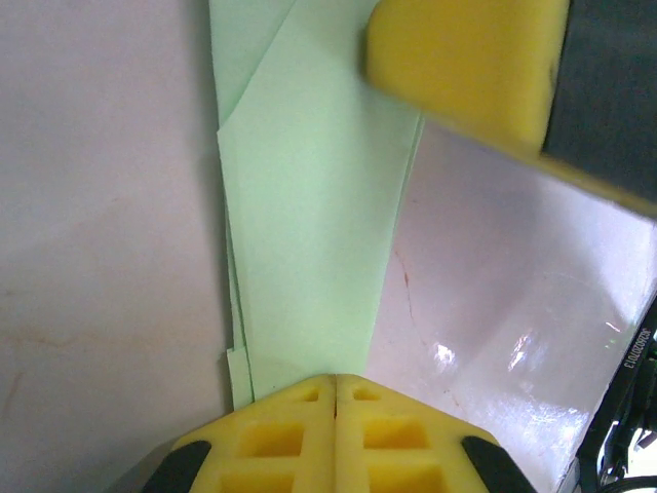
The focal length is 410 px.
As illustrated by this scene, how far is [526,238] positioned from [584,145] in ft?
0.34

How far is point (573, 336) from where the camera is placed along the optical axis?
20.8 centimetres

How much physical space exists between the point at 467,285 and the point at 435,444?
7.4cm

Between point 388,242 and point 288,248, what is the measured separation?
0.03 m

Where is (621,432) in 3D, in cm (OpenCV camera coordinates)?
(20.5, 13.1, 27.9)

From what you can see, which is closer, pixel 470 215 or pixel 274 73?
pixel 274 73

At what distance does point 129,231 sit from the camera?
0.06m

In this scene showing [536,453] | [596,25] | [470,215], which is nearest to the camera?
[596,25]

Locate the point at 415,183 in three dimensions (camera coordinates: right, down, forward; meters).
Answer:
(0.022, -0.016, 0.104)

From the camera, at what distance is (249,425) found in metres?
0.07

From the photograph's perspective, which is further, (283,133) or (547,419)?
(547,419)

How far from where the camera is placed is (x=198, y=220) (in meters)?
0.07

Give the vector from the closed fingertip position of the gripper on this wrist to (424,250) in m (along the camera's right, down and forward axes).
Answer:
(0.025, -0.034, 0.017)

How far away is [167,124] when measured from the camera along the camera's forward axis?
6.2cm

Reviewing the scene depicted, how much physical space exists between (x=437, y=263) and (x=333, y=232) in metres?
0.04

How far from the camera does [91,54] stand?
0.178ft

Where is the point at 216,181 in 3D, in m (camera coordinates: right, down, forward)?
(-0.019, -0.011, 0.069)

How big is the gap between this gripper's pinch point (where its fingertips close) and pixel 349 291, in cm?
2.5

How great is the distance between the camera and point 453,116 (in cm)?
6.3

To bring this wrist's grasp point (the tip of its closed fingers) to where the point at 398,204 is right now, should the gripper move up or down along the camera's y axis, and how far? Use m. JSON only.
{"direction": "up", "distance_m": 0.045}

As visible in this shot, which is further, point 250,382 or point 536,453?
point 536,453

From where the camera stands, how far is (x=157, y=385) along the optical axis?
6.8cm

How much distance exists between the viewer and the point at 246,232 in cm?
7.4

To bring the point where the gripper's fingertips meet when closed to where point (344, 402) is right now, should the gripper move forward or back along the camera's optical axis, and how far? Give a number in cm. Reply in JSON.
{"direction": "back", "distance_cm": 1.7}

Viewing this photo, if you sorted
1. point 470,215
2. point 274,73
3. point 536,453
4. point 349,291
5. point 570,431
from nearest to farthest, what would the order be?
point 274,73, point 349,291, point 470,215, point 536,453, point 570,431

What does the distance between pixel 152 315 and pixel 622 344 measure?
0.33 metres

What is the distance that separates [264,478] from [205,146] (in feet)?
0.17
